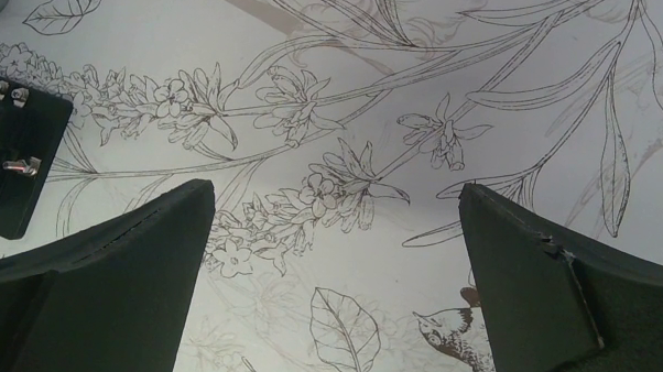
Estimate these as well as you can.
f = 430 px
### how far in front of the tool tip is the fuse box at pixel 20,154, along the approach
(a) 0.8 cm (b) 1.6 cm (c) 7.0 cm (d) 3.4 cm
(c) 7.0 cm

### In order to align with the fuse box at pixel 20,154, should the arm translate left or right?
(a) left (b) right
(a) left

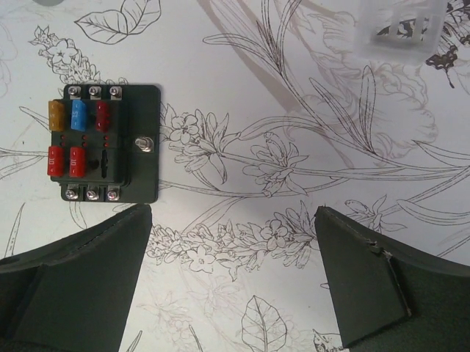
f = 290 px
### how far in front of the tool tip is the fuse box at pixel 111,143, along the approach
(a) 5.9 cm (b) 4.1 cm (c) 8.4 cm (d) 12.0 cm
(a) 5.9 cm

### In order to align with the fuse box, should the arm translate left or right?
(a) right (b) left
(b) left

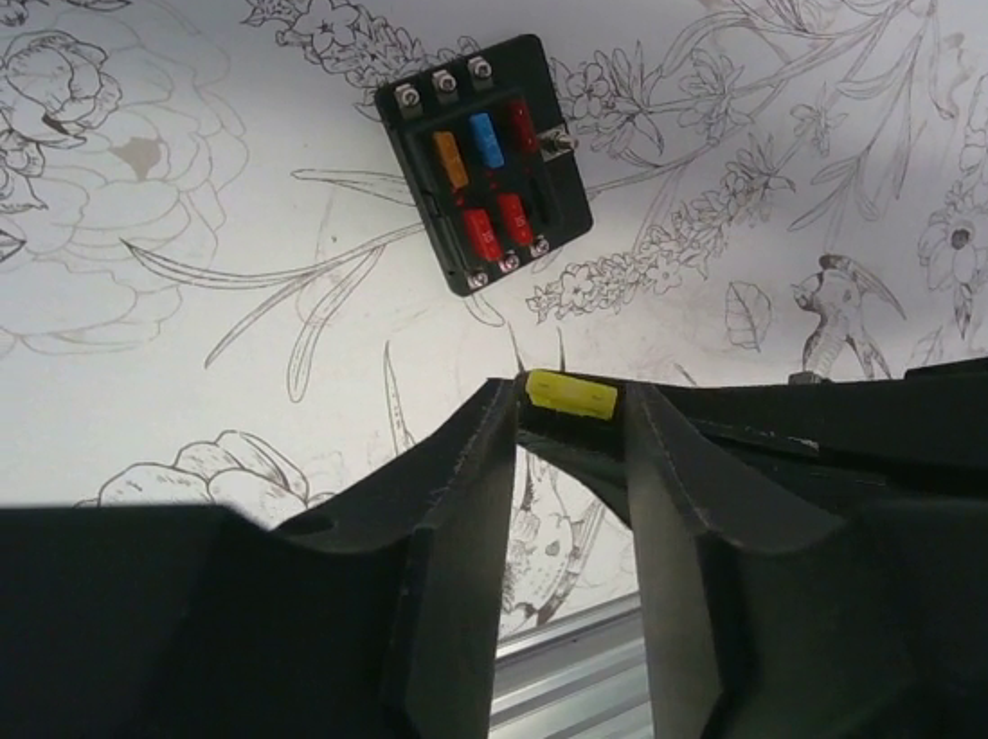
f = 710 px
### how far in front of the tool tip is the fuse box at pixel 483,164, along the approach
(a) 26.6 cm (b) 12.2 cm
(b) 12.2 cm

### In order to align with the fuse box at pixel 483,164, should the arm translate left or right?
(a) right (b) left
(b) left

